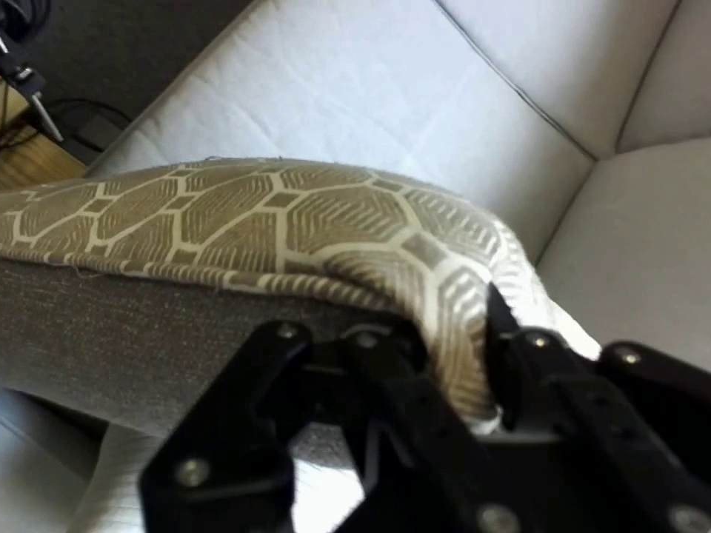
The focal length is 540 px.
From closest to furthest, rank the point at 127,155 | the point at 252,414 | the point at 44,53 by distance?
the point at 252,414, the point at 127,155, the point at 44,53

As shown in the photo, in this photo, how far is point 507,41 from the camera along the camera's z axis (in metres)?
0.911

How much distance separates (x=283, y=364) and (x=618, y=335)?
688 mm

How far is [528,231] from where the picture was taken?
905 millimetres

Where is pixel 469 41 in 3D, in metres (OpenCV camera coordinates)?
(0.191, -0.379, 0.919)

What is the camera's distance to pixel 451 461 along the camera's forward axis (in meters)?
0.080

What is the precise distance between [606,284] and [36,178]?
0.956m

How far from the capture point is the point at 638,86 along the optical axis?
1.043 meters

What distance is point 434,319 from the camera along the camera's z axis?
136 mm

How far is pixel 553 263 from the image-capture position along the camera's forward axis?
89.4 centimetres

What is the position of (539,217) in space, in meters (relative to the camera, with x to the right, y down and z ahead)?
(0.309, -0.083, 0.917)

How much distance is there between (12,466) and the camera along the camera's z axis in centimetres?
54.5

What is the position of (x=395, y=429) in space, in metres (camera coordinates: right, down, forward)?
(0.007, 0.028, 0.094)

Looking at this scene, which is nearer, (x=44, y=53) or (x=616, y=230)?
(x=616, y=230)

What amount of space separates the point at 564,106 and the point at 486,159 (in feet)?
0.672

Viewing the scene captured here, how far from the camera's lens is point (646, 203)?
831mm

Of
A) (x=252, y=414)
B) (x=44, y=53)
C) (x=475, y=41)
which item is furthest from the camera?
(x=44, y=53)

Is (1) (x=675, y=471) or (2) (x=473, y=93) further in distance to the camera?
(2) (x=473, y=93)

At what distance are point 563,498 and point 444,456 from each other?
0.020 meters

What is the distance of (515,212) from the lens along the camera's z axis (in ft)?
2.961

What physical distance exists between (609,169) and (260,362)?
39.20 inches

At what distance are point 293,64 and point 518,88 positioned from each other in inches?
15.38

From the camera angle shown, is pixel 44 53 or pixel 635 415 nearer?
pixel 635 415
